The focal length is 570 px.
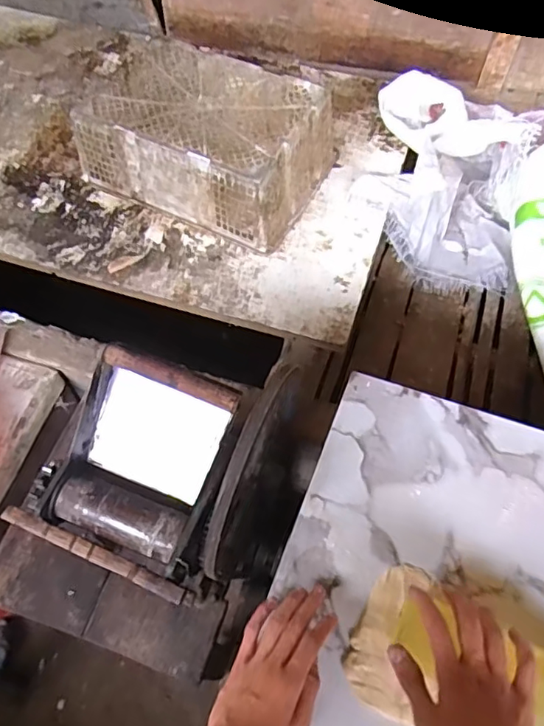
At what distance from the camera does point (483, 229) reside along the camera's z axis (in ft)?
4.361

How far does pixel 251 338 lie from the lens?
113.3 centimetres

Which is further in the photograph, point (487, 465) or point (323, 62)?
point (323, 62)

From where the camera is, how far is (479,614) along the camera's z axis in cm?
52.7

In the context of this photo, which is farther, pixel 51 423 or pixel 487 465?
pixel 51 423

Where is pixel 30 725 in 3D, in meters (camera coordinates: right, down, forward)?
(-0.527, 0.791, 1.236)

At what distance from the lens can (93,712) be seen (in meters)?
1.260

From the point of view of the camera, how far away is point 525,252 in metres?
1.104

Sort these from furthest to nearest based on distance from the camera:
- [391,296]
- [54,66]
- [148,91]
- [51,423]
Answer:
[54,66] > [391,296] > [148,91] > [51,423]

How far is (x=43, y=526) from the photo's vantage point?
633 millimetres

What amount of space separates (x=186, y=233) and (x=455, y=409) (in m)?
0.674

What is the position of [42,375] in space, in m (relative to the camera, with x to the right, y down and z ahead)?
(-0.408, 0.022, 1.007)

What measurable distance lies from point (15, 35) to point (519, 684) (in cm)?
177.0

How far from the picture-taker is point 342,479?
26.15 inches

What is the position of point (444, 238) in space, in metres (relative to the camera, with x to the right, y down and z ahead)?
(0.413, -0.296, 1.352)

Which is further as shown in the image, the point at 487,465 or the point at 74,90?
the point at 74,90

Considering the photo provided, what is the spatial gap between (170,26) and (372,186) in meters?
0.750

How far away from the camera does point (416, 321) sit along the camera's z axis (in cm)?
123.8

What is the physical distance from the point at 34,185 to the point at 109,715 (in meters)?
1.174

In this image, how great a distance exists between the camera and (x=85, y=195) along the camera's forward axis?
119.6cm

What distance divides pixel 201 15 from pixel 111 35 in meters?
0.263

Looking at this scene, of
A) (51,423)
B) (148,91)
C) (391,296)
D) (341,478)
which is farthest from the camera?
(391,296)

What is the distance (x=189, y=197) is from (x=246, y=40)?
61.9 cm
